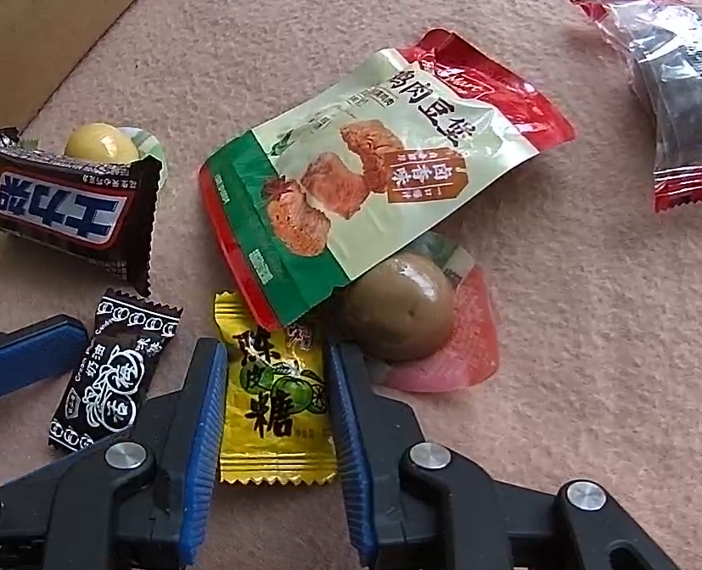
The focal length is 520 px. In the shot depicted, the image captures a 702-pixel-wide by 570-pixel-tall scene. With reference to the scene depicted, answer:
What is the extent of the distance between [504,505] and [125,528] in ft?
0.19

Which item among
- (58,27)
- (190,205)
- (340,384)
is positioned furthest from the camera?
(58,27)

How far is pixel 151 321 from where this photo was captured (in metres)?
0.14

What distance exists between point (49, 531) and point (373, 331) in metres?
0.08

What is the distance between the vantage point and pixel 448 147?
0.12 metres

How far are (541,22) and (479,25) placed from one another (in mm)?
23

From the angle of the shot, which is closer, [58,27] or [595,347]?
[595,347]

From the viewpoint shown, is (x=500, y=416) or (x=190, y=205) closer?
(x=500, y=416)

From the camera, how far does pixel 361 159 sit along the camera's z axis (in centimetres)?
12.6

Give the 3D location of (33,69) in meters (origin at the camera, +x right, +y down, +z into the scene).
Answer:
(-0.133, -0.090, 0.178)

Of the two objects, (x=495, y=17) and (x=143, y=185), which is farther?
(x=495, y=17)

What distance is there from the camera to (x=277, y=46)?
17.6cm

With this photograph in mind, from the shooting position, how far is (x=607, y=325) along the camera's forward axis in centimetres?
11.9

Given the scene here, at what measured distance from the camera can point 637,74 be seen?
129 mm

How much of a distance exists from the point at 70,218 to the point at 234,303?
59 mm

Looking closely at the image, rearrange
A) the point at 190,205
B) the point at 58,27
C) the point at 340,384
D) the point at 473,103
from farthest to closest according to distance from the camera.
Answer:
1. the point at 58,27
2. the point at 190,205
3. the point at 473,103
4. the point at 340,384

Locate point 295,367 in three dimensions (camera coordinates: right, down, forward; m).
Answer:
(-0.012, 0.019, 0.119)

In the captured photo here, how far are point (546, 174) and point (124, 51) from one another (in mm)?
178

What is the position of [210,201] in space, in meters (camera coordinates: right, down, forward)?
(-0.041, -0.024, 0.146)

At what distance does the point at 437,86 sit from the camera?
13.2 cm

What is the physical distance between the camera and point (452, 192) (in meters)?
0.12

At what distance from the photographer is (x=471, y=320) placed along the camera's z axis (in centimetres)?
12.0

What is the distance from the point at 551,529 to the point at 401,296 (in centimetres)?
6.0
